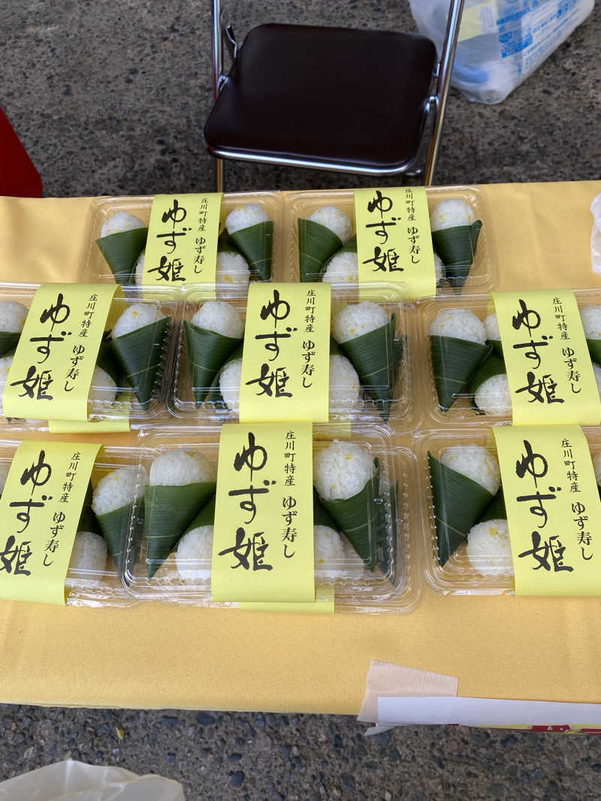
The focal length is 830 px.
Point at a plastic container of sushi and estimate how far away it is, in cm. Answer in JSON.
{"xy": [338, 501], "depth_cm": 65.7}
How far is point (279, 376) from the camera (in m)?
0.689
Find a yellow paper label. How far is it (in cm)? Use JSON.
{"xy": [264, 514], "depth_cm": 63.4}
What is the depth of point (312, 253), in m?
0.797
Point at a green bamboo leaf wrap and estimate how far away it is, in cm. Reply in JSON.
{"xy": [454, 506], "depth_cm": 65.4}
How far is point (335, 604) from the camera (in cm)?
64.6
